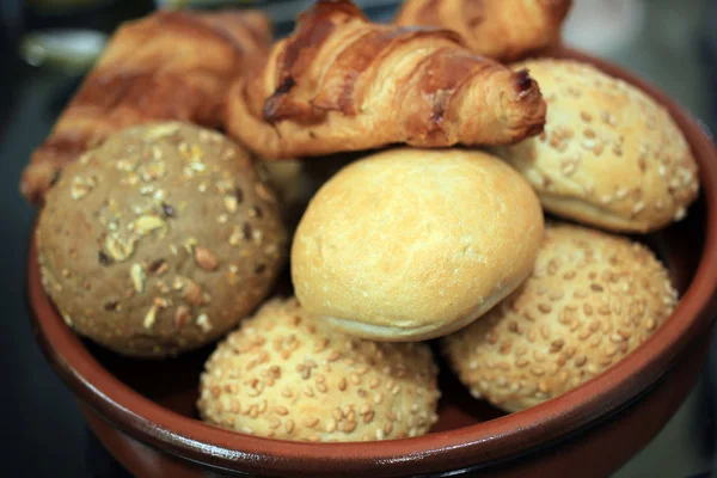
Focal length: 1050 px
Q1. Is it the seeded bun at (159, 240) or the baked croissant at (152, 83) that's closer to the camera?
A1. The seeded bun.

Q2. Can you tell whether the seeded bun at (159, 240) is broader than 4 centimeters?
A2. Yes.

